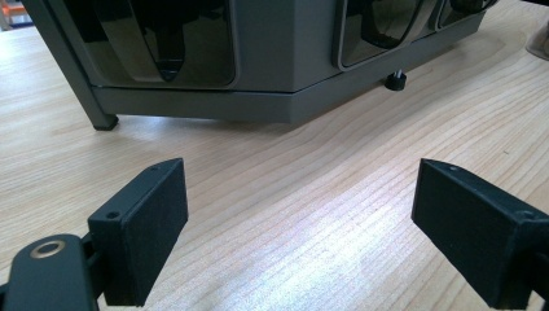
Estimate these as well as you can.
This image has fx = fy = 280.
Checking the spot at (338, 56) against the spot at (245, 280), the one with less depth is the spot at (245, 280).
Of the spot at (136, 68) and the spot at (87, 91), the shallower in depth is the spot at (136, 68).
The spot at (219, 53) sits 13.2 centimeters from the camera.
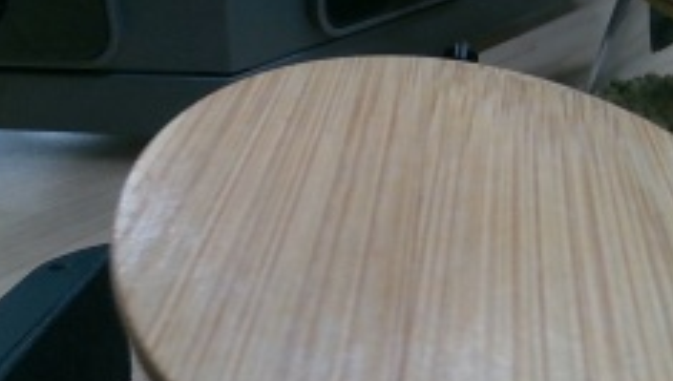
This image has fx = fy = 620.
Checking the spot at (70, 1) against the spot at (551, 339), the one with less depth is the spot at (551, 339).
Of the spot at (87, 236) and the spot at (339, 190), the shallower in depth is the spot at (339, 190).
The spot at (216, 64) sits 16.3 centimeters from the camera.
